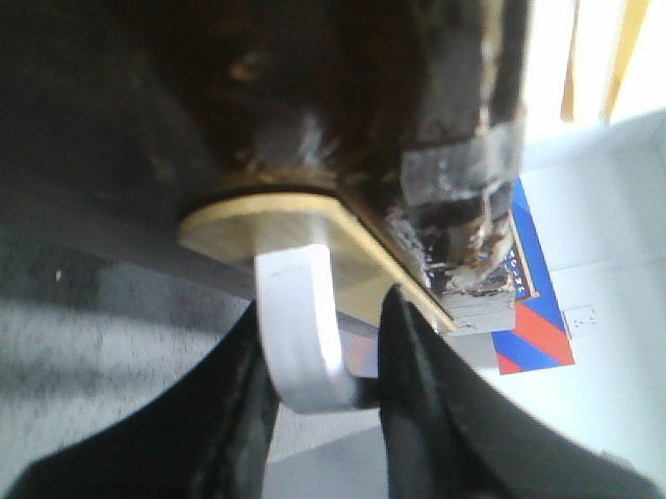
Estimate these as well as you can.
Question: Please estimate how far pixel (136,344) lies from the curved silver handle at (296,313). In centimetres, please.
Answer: ~20.6cm

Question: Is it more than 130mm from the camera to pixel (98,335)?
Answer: yep

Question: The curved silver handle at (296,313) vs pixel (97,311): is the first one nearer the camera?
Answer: yep

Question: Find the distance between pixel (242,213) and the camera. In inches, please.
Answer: ~3.1in

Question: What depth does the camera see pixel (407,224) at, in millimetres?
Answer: ~102mm

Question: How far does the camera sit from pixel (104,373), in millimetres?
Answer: ~240mm

